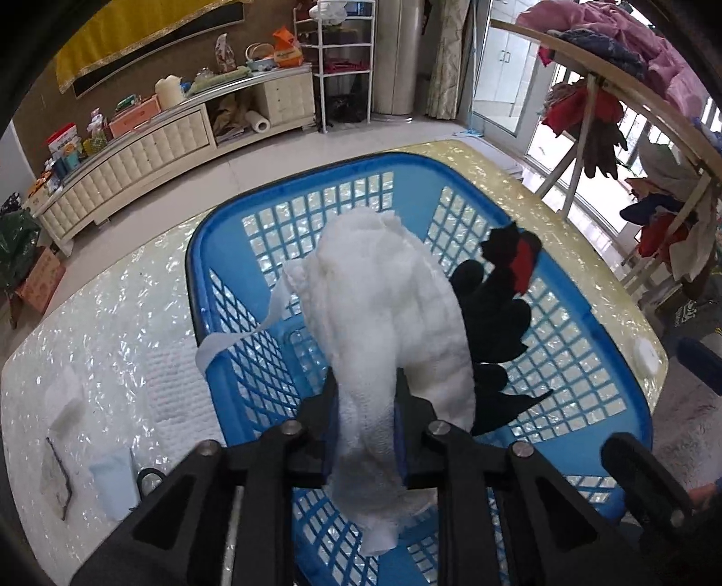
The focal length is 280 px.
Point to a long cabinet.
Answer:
[136, 153]

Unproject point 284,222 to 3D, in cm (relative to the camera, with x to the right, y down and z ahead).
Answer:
(-5.3, -5.3, 17.3)

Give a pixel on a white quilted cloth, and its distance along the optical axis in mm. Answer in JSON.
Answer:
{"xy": [384, 293], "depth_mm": 114}

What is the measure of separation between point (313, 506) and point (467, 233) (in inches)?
7.31

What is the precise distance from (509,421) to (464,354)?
60mm

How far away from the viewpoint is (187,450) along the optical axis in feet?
0.60

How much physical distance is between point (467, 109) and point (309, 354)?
1.96m

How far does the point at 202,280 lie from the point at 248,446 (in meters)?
0.08

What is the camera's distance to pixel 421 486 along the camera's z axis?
0.207ft

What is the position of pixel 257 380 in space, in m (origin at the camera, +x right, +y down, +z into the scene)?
(-0.055, 0.040, 0.132)

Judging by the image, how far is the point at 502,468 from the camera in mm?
61

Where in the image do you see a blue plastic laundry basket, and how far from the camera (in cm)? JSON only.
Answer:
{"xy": [319, 179], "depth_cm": 16.4}

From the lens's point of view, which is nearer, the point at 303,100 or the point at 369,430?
the point at 369,430

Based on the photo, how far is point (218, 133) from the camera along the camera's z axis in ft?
3.80

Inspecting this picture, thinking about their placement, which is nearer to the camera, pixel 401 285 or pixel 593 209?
pixel 401 285

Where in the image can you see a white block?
(68, 401)

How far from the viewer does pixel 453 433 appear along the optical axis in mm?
71

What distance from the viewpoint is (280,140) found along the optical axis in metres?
1.30

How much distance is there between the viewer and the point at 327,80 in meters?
1.21

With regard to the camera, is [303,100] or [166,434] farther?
[303,100]

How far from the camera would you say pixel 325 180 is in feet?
0.55
